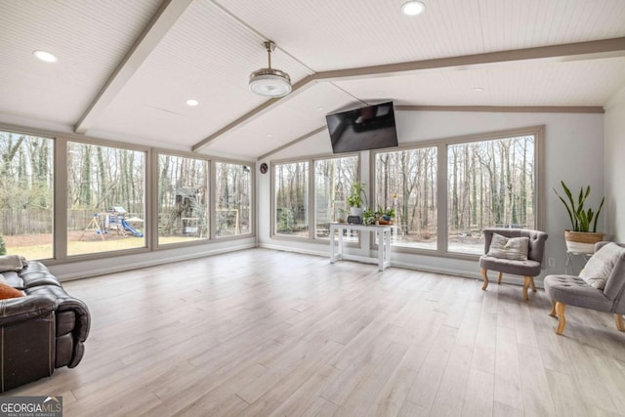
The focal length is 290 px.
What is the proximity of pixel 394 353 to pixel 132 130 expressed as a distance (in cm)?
567

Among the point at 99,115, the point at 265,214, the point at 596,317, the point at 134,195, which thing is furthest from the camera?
the point at 265,214

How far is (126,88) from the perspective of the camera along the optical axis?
397cm

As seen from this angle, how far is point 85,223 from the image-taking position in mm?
5039

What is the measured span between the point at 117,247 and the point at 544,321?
6642mm

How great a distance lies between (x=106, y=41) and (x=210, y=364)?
131 inches

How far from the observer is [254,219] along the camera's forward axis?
26.6 feet

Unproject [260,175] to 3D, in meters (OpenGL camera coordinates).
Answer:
(-1.49, 0.94, -8.12)

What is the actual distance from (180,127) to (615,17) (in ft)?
19.4

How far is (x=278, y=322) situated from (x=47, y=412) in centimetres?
184

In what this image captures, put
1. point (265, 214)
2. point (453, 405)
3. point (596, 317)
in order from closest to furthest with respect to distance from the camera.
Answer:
point (453, 405)
point (596, 317)
point (265, 214)

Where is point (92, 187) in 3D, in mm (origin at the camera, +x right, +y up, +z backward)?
(-3959, 369, -5133)

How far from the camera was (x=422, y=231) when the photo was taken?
5547mm

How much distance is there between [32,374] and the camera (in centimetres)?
204

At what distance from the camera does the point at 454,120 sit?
5129mm

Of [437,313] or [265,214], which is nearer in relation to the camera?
[437,313]

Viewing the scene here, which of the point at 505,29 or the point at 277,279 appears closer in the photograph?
the point at 505,29

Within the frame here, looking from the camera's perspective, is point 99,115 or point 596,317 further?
point 99,115

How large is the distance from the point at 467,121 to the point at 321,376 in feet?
15.7

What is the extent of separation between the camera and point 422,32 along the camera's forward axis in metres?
2.80

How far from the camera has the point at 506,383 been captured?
6.79ft

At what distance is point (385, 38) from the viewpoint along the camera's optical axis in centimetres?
296

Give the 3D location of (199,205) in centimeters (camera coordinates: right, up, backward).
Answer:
(-270, 7, -684)
